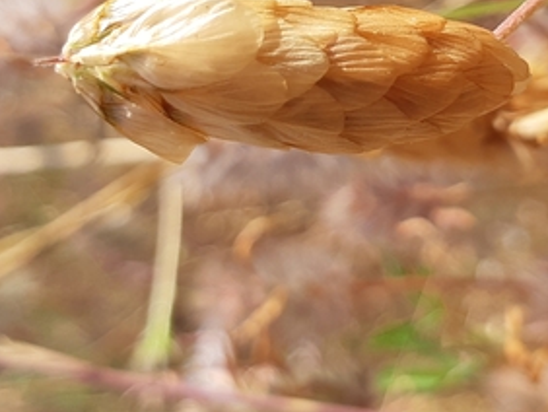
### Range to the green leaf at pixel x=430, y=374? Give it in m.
0.109

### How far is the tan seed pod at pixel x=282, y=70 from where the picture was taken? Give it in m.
0.062

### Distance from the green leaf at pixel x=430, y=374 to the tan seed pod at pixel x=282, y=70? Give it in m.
0.056

